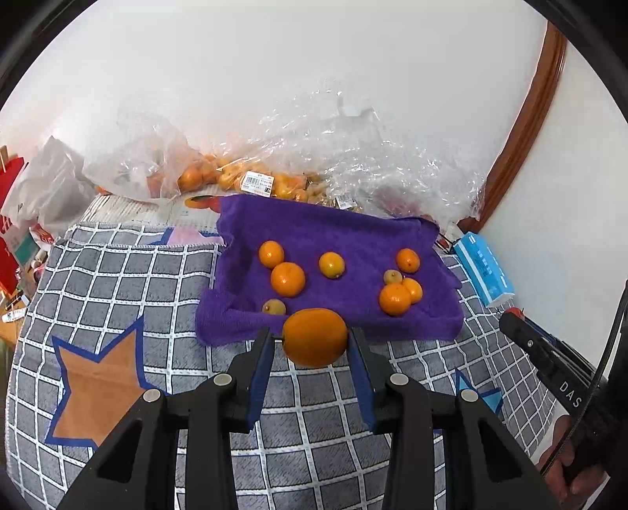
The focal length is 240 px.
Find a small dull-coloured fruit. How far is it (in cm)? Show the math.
Pixel: (330, 263)
Edge pixels: (322, 255), (341, 274)
Size in pixels = sqrt((341 - 322)**2 + (274 - 255)**2) = 27 px
Physical size ~ 3.5 cm
Depth = focal length * physical size / size in pixels = 240 * 3.5 / 27 = 31.1 cm
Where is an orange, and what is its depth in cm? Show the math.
Pixel: (286, 277)
Edge pixels: (270, 279), (305, 279)
Size in pixels = 305 - 270 = 35 px
Physical size ~ 3.9 cm
Depth = focal length * physical size / size in pixels = 240 * 3.9 / 35 = 26.7 cm
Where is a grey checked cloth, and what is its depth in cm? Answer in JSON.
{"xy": [310, 452], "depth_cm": 17.1}
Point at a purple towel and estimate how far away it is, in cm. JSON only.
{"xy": [308, 231], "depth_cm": 37.3}
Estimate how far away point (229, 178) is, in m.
0.39
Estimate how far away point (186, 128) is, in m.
0.36
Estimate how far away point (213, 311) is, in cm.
20.4
